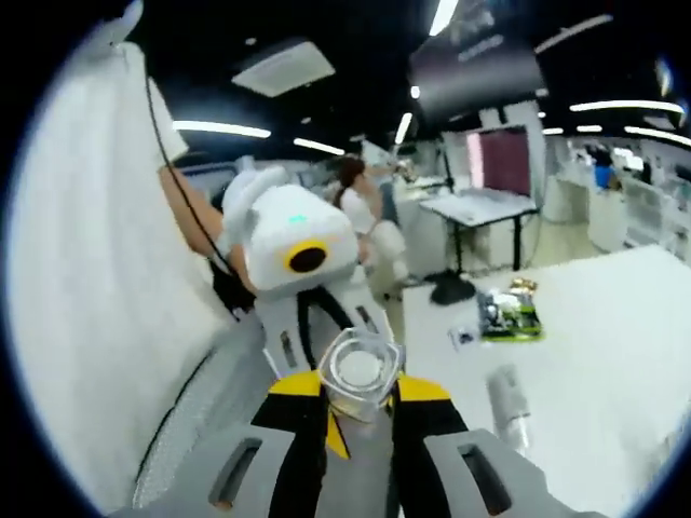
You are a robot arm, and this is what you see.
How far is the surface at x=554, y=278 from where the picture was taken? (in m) Somewhere near 0.398 metres.
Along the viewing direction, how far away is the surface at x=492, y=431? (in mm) It's about 182 millimetres away.
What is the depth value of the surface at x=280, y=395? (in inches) It's roughly 2.9 inches from the lens.
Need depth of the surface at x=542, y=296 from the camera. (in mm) That's 364 millimetres.
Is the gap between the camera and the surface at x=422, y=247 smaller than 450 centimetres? Yes
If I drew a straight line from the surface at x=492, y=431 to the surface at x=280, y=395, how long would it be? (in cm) Roughly 25.4 centimetres in a straight line.
